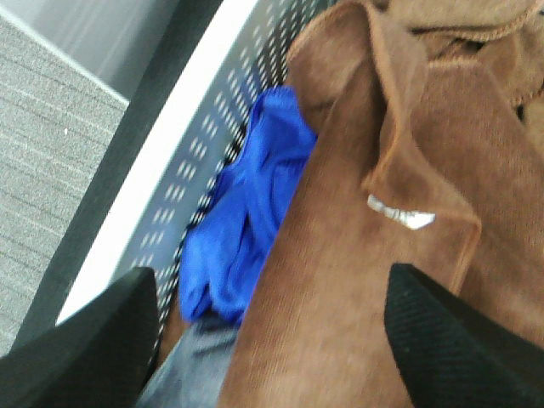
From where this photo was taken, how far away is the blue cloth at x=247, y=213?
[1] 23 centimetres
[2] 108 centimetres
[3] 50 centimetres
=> 1
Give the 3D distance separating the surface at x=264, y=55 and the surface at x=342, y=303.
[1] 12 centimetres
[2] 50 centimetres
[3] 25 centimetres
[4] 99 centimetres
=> 1
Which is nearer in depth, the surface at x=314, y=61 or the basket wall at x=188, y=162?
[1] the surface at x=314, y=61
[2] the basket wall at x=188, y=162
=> 2
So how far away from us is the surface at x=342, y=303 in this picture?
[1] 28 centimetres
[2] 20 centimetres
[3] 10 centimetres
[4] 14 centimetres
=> 2
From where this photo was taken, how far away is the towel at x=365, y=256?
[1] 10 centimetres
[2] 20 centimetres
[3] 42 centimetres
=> 2
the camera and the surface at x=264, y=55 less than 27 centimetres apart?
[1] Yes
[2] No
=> 1
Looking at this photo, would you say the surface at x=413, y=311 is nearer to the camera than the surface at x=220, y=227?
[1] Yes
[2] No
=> 1
